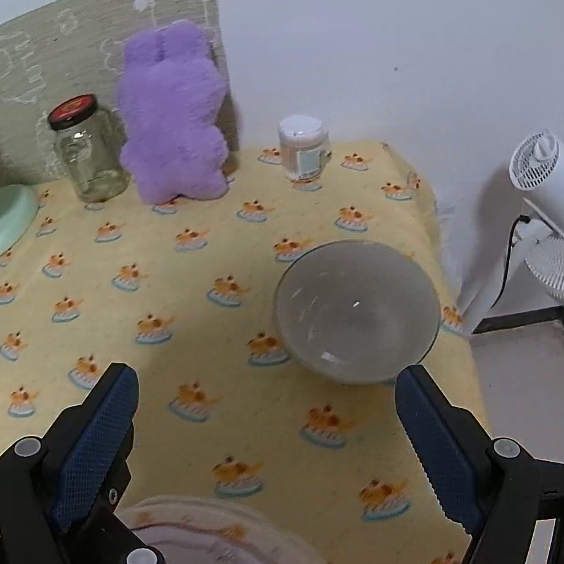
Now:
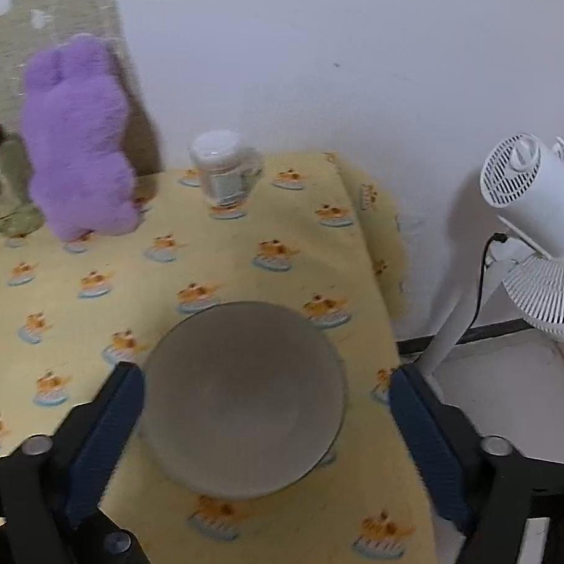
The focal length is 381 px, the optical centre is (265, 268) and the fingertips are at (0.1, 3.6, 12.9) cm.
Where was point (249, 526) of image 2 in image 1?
[354, 433]
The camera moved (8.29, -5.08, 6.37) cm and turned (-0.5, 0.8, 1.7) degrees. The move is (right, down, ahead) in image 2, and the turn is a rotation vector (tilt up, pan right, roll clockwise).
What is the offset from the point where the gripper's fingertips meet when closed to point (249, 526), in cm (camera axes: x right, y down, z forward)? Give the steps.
Same point in image 1: (354, 433)
Lens distortion: too large to triangulate
Depth by eye ≈ 22.0 cm
Right of the camera ≈ -1.2 cm
Down from the camera ≈ 17.9 cm
Offset = (right, down, depth) − fingertips = (-1.2, 17.9, 22.0) − (0.1, 3.6, 12.9) = (-1.3, 14.3, 9.1) cm
Between the fingers? no
